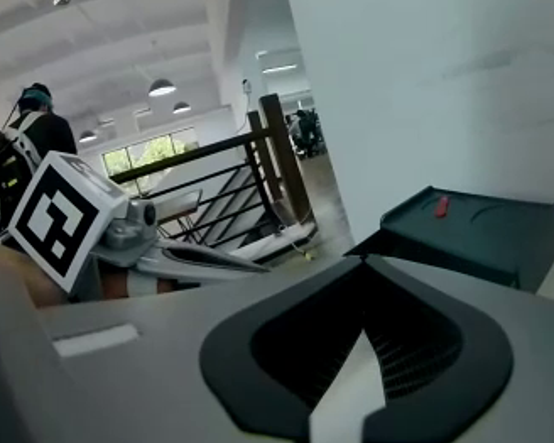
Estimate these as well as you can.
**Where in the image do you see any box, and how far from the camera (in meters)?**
477,230, 0.27 m

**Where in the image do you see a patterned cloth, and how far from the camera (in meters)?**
Patterned cloth not visible

